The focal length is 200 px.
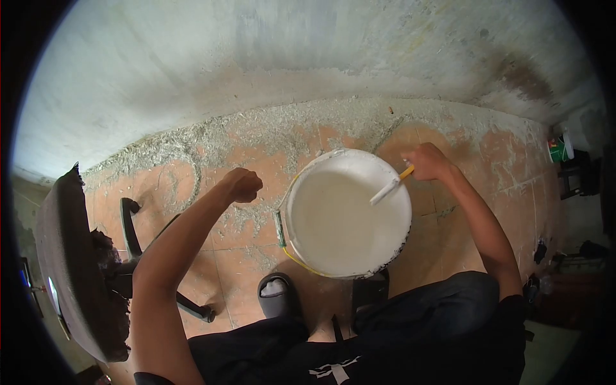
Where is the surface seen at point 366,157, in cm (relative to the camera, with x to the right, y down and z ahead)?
(11.9, -7.3, 44.2)

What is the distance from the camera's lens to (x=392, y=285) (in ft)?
1.876

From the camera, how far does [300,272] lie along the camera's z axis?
22.44 inches

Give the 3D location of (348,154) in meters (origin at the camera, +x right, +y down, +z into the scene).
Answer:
(0.076, -0.079, 0.438)

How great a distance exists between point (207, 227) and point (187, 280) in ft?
1.420

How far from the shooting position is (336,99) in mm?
673

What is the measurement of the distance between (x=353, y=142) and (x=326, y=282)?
0.470 meters

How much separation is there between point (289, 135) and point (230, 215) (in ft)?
1.069

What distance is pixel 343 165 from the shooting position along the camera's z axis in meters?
0.488

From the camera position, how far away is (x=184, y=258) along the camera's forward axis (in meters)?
0.224

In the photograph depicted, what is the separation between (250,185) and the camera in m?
0.433

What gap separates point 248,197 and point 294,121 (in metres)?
0.342

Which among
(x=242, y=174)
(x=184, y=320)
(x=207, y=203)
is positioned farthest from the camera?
(x=184, y=320)

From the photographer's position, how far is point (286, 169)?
622 millimetres

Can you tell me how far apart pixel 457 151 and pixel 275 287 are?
2.935 feet

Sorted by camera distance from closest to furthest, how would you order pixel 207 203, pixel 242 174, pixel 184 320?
pixel 207 203 → pixel 242 174 → pixel 184 320

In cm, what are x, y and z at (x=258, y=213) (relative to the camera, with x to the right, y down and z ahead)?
(-17.6, 7.7, 59.0)

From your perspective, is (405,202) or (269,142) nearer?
(405,202)

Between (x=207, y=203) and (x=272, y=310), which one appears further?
(x=272, y=310)

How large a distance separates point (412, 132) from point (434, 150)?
1.198 ft

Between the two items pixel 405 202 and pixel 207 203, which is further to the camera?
pixel 405 202

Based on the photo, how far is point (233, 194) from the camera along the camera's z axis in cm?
38.0

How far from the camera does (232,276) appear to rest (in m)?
0.547
